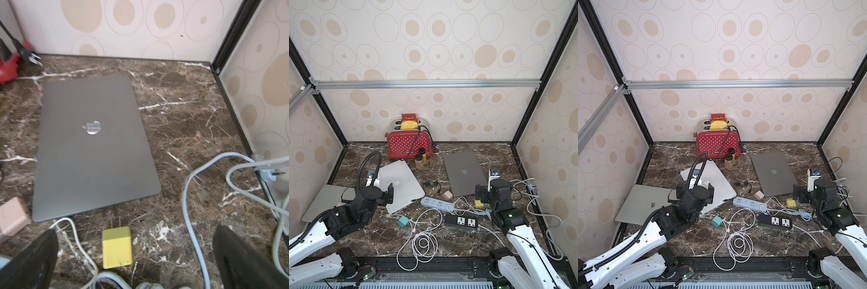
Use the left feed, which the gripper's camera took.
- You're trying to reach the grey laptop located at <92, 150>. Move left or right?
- left
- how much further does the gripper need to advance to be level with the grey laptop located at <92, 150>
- approximately 21.3 centimetres
